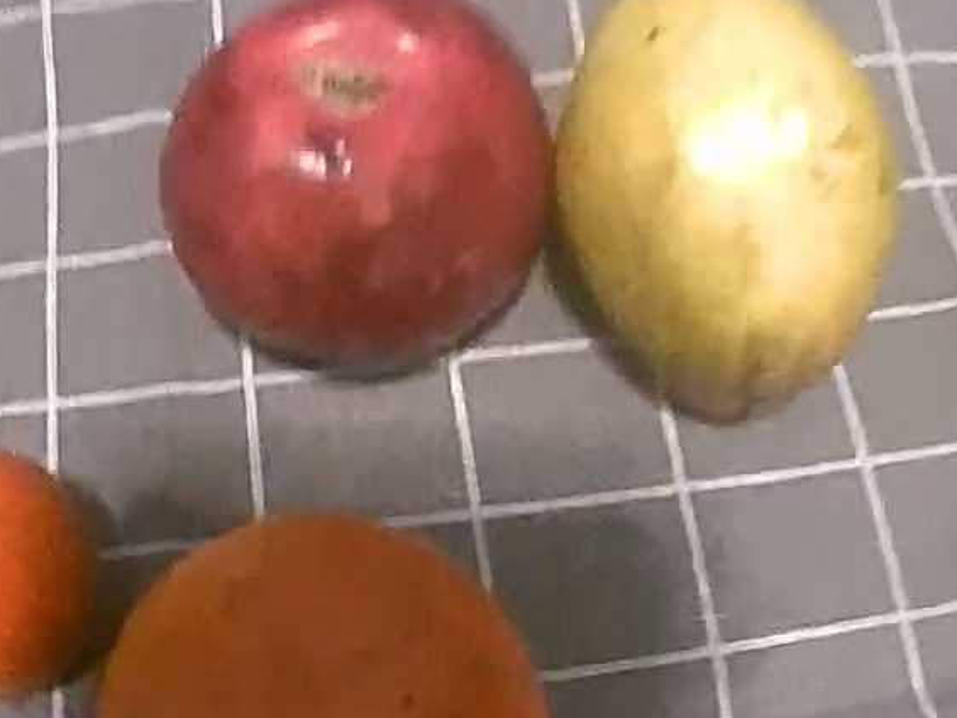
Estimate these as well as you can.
Q1. How far is the yellow fruit at 720,143 from me, looking through this camera?
1: 309 mm 2: 152 mm
A1. 2: 152 mm

Q2. How far is the apple at 353,166 from me, looking through this camera?
1: 340 mm 2: 155 mm
A2. 2: 155 mm

Q3. Grasp planning: width of the apple at 353,166?
1: 104 mm 2: 67 mm
A3. 2: 67 mm

